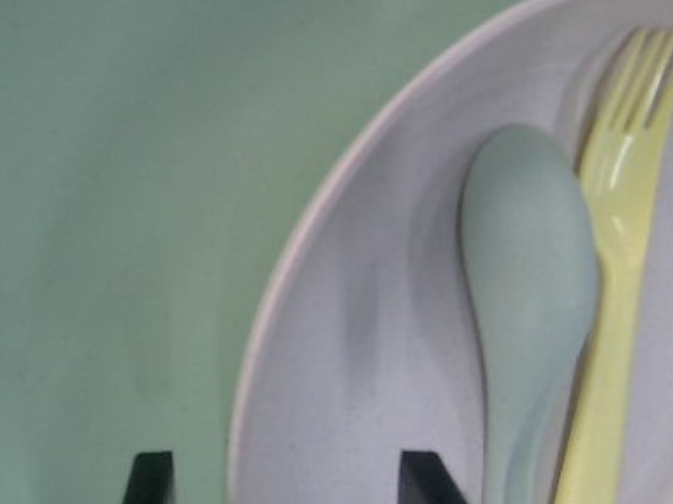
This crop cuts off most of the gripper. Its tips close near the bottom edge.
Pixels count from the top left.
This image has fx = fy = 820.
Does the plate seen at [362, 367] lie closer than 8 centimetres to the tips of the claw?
yes
